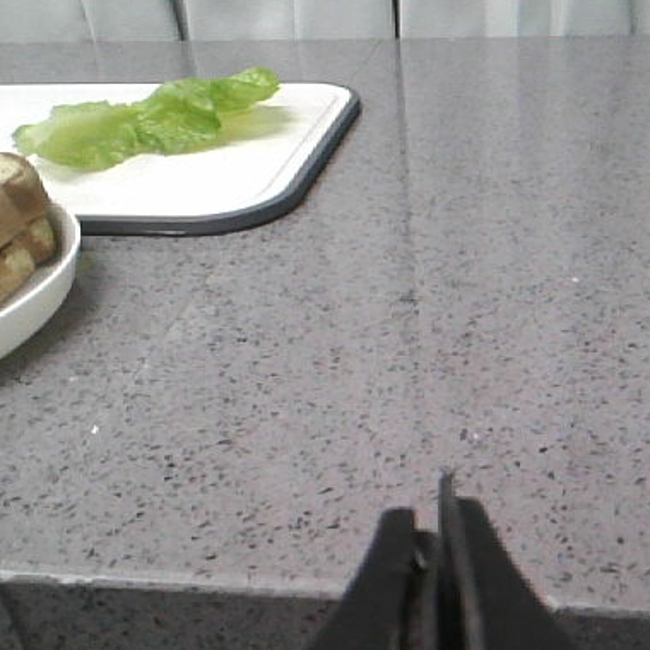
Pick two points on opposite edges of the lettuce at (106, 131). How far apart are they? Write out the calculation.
True size ≈ 13.8 cm
Edge pixels: (19, 149), (267, 98)
Size in pixels = √((267 - 19)² + (149 - 98)²) = 253 px
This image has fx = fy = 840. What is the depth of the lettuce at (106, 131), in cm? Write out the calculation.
Distance = focal length · true size / size in pixels = 840 · 13.8 / 253 = 45.8 cm
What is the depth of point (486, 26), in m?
0.737
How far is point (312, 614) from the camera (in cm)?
20.0
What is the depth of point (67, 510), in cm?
22.6
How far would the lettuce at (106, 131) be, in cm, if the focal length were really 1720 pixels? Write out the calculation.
Distance = focal length · true size / size in pixels = 1720 · 13.8 / 253 = 93.8 cm
